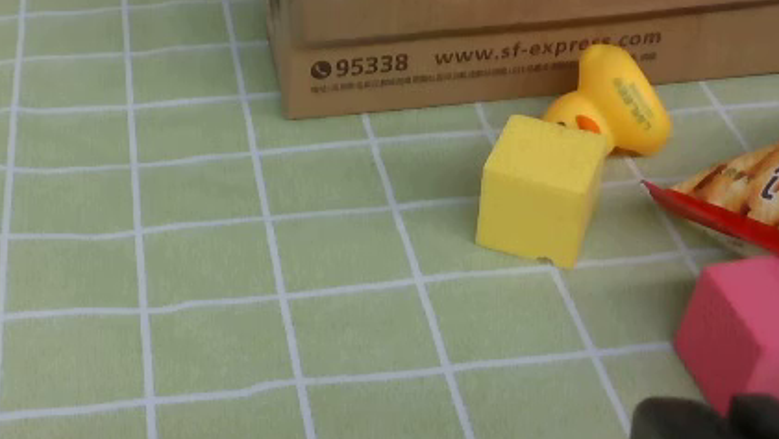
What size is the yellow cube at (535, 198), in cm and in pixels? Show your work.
Real span ≈ 4.7 cm
Edges: (522, 256), (554, 125)
Span in the image = √((554 − 522)² + (256 − 125)²) = 135 px
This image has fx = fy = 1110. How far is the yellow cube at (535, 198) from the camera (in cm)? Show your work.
Distance from the camera = focal length × real span / span in the image = 1110 × 4.7 / 135 = 38.6 cm
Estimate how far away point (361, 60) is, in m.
0.44
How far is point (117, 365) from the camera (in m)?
0.36
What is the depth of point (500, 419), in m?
0.34
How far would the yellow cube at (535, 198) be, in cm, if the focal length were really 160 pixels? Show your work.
Distance from the camera = focal length × real span / span in the image = 160 × 4.7 / 135 = 5.6 cm
